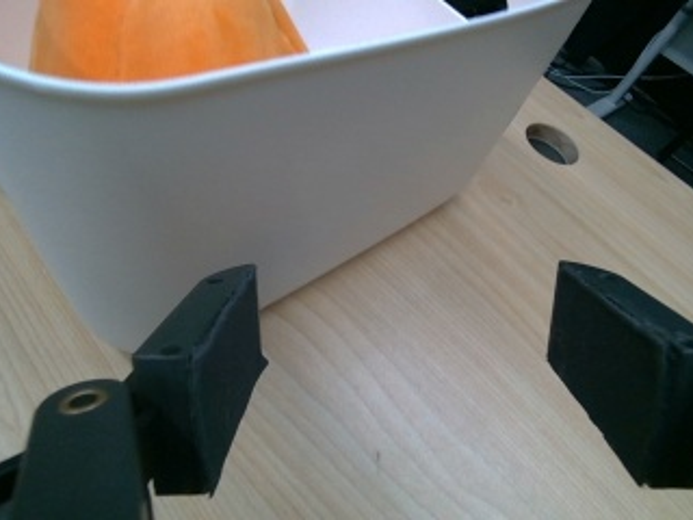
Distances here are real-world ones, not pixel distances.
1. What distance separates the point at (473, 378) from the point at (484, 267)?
About 75 mm, straight-line.
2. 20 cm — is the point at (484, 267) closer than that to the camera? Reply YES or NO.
NO
